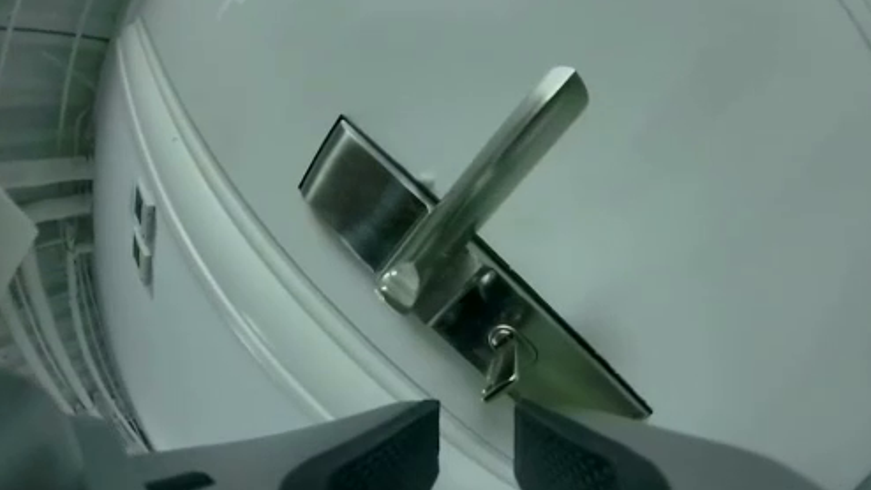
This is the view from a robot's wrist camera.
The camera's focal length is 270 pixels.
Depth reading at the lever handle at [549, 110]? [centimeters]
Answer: 8.8
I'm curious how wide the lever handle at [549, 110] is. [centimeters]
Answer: 1.9
